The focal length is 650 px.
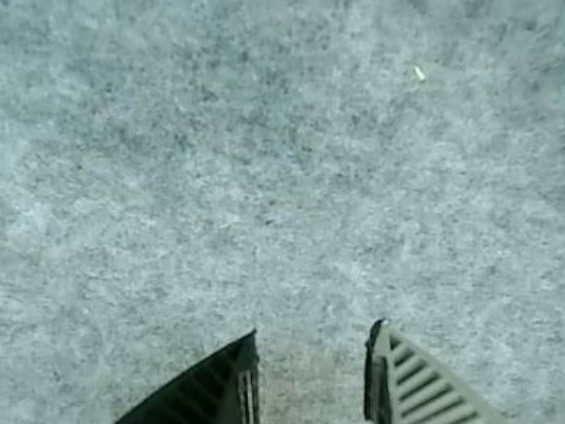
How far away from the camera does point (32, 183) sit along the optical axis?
0.455 feet

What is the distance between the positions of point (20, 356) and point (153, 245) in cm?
5.0

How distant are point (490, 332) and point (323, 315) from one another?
4.0cm

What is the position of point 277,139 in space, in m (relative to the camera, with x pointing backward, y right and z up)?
(-0.131, -0.001, 0.014)

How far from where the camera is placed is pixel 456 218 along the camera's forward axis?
138 millimetres

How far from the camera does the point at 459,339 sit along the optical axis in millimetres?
153

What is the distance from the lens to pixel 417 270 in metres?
0.144

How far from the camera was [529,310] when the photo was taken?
148 millimetres

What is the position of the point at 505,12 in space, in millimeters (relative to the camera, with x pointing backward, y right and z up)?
(-118, 39, 35)

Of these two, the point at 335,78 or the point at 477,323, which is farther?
the point at 477,323

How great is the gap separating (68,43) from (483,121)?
80 mm

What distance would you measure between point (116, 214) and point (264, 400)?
62mm

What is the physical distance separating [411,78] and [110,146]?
6.1 centimetres

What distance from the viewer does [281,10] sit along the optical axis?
0.119 m

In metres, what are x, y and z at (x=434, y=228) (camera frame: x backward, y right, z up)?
(-0.139, 0.033, -0.004)

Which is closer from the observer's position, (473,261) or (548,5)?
(548,5)

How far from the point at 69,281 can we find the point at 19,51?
5.2cm

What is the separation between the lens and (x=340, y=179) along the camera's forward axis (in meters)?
0.135

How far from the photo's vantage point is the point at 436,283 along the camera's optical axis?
0.146m

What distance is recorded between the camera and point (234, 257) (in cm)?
14.5
